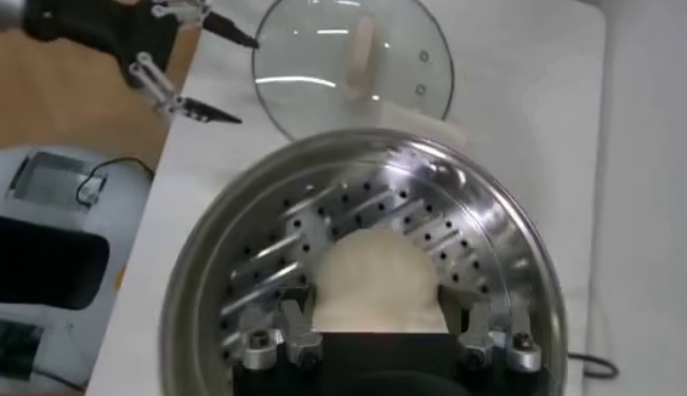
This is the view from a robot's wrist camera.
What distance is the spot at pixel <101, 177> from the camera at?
roughly 40.8 in

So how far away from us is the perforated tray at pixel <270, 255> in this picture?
roughly 13.6 in

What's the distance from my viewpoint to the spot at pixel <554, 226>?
roughly 21.7 in

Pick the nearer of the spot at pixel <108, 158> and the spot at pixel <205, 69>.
the spot at pixel <205, 69>

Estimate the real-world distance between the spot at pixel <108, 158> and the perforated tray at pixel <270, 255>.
roughly 35.7 in

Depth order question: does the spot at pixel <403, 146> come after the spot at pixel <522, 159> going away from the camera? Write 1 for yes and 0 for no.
0

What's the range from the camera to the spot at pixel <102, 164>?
roughly 41.2 in

